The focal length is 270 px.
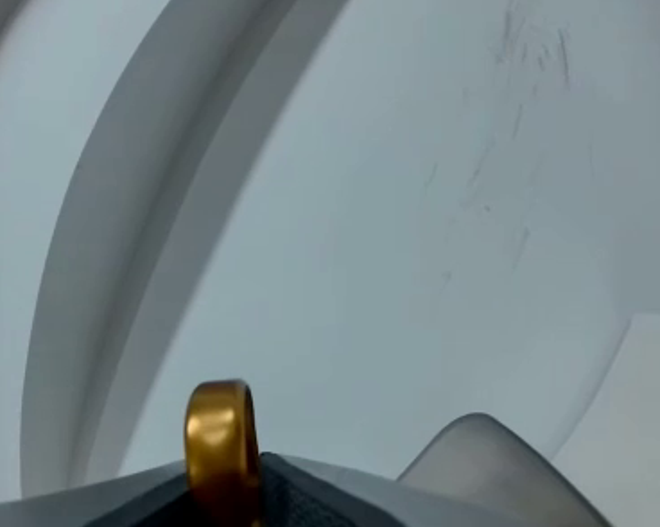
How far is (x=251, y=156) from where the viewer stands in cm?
38.8

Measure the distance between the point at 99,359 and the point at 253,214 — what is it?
16.36 inches

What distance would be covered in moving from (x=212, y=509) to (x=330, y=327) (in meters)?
0.288

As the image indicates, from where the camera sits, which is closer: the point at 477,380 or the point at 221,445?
the point at 221,445

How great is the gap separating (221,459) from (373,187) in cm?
34.9

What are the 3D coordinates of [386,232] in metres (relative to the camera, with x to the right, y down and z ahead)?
(0.070, -0.039, 0.356)

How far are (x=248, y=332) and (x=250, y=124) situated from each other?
31.3cm

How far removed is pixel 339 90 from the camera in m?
0.387

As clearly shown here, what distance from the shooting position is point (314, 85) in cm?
39.3

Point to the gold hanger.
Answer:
[226, 515]

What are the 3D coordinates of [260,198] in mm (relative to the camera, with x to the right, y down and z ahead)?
(-93, -94, 378)

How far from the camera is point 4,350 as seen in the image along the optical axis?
23.7 centimetres

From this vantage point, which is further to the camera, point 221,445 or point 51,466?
point 51,466

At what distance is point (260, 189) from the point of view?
1.247 ft

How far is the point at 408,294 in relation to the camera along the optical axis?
1.130 ft

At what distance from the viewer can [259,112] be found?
1.303 feet

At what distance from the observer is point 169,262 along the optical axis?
0.382 metres
